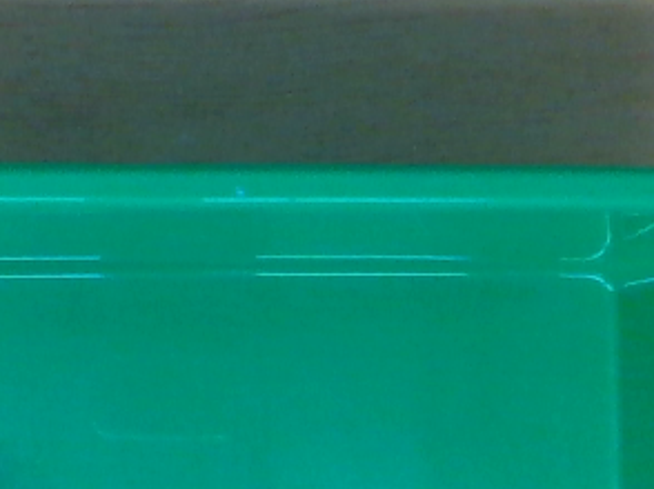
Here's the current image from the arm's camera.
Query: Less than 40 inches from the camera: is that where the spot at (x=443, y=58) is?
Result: Yep
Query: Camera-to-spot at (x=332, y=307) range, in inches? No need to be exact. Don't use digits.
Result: Twenty inches
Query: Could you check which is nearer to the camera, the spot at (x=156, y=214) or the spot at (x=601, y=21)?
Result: The spot at (x=156, y=214)
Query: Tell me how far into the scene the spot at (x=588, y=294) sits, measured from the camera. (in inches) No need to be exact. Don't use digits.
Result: Twenty-one inches
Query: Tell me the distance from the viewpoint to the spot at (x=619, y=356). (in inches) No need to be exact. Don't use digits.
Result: Twenty-one inches
